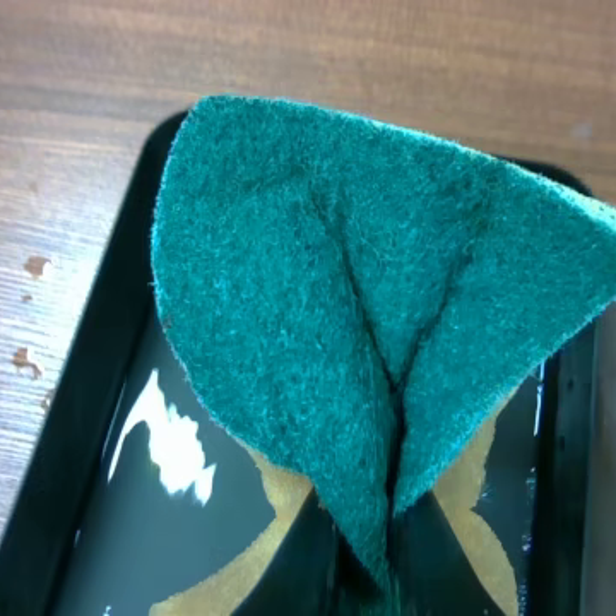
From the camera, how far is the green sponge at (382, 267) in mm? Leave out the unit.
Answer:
81
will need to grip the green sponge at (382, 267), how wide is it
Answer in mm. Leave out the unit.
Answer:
58
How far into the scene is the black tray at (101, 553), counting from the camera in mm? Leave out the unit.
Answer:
209
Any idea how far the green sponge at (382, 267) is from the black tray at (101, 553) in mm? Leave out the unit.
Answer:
192
